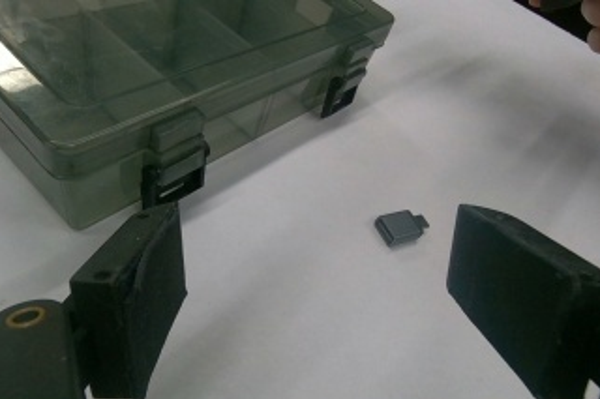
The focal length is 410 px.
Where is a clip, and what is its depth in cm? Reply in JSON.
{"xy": [398, 227], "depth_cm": 18.8}
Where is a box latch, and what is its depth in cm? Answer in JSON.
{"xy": [173, 173], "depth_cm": 14.6}
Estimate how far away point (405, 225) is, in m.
0.190
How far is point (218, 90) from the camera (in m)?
0.148
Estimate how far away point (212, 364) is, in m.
0.135
